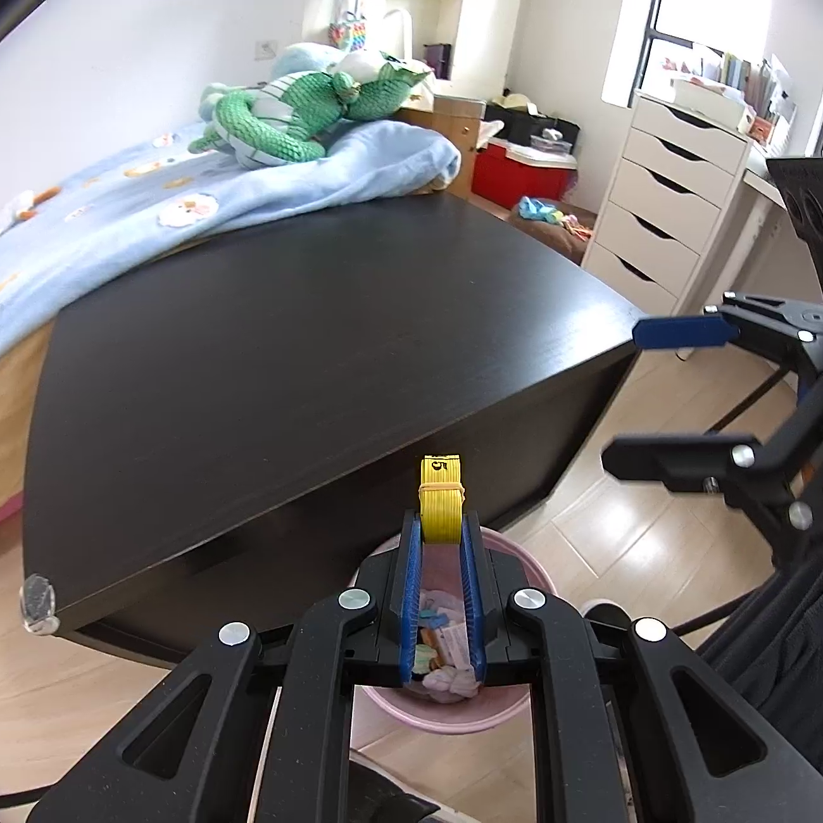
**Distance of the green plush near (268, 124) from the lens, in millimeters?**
416 mm

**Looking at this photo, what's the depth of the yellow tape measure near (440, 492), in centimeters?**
12 cm

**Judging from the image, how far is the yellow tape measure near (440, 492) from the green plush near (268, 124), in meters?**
0.63 m

